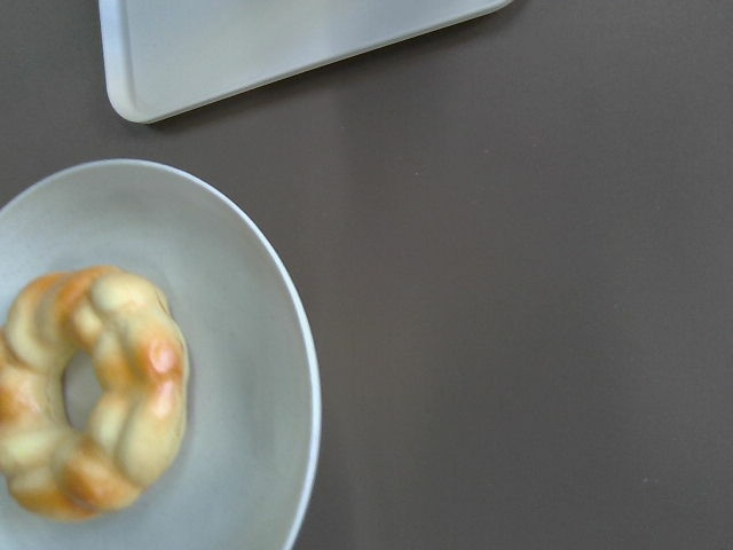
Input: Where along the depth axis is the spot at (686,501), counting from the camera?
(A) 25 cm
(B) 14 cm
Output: A
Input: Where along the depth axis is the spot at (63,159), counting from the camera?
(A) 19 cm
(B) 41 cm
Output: B
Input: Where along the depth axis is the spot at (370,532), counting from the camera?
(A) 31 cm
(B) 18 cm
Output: A
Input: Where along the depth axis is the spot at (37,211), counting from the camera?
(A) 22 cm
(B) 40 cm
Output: A
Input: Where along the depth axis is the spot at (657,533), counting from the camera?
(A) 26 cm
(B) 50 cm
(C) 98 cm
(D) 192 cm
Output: A
